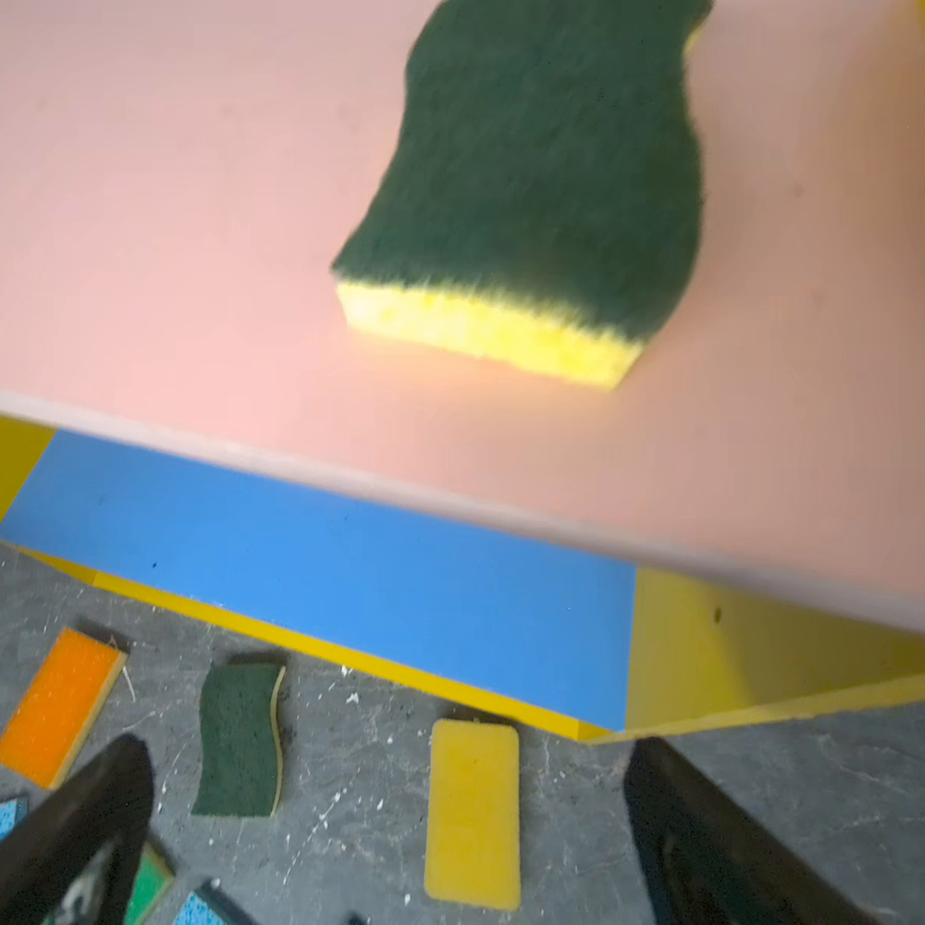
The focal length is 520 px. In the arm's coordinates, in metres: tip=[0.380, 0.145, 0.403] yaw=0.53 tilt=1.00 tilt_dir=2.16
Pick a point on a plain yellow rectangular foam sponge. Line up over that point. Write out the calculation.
Plain yellow rectangular foam sponge: pixel (472, 856)
Going straight down, the gripper lands at: (440, 785)
Offset right in the image ≈ 0.022 m
Offset up in the image ≈ -0.042 m
Image right, in the arm's axes = (cos(yaw), sin(yaw)) = (cos(0.53), sin(0.53)) = (0.863, 0.506)
Image up, in the arm's axes = (-sin(yaw), cos(yaw)) = (-0.506, 0.863)
Move = offset right * image right + offset up * image up = 0.022 * (0.863, 0.506) + (-0.042) * (-0.506, 0.863) = (0.040, -0.025) m
Goal = tip + move = (0.380, 0.145) + (0.040, -0.025) = (0.420, 0.120) m
Length of the move = sqrt(0.040^2 + (-0.025)^2) = 0.047 m
Lined up to begin with (within 0.02 m)? 0.047 >= 0.02, so no
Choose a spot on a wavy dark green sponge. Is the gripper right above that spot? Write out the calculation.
Wavy dark green sponge: pixel (519, 252)
Going straight down, the gripper lands at: (440, 785)
Offset right in the image ≈ 0.026 m
Offset up in the image ≈ 0.080 m
Image right, in the arm's axes = (cos(yaw), sin(yaw)) = (cos(0.53), sin(0.53)) = (0.863, 0.506)
Image up, in the arm's axes = (-sin(yaw), cos(yaw)) = (-0.506, 0.863)
Move = offset right * image right + offset up * image up = 0.026 * (0.863, 0.506) + 0.080 * (-0.506, 0.863) = (-0.018, 0.082) m
Goal = tip + move = (0.380, 0.145) + (-0.018, 0.082) = (0.362, 0.227) m
Length of the move = sqrt((-0.018)^2 + 0.082^2) = 0.084 m
Lined up (within 0.02 m)? 0.084 >= 0.02, so no
